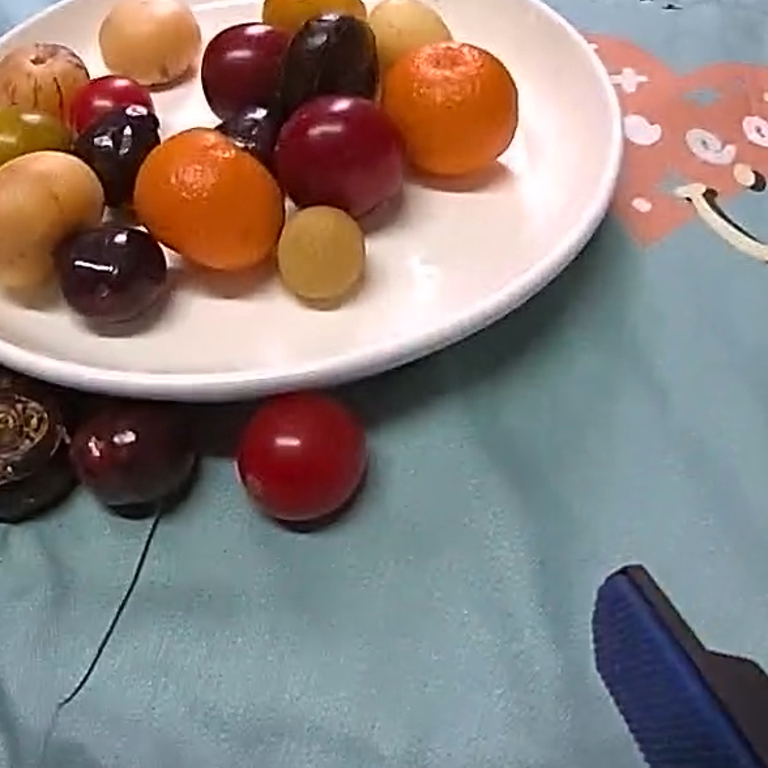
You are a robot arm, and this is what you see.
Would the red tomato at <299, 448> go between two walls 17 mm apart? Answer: no
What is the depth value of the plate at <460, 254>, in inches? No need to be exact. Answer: 10 in
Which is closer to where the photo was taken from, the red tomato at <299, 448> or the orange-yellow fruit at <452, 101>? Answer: the red tomato
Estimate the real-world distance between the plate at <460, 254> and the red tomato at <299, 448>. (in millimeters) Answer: 93 mm
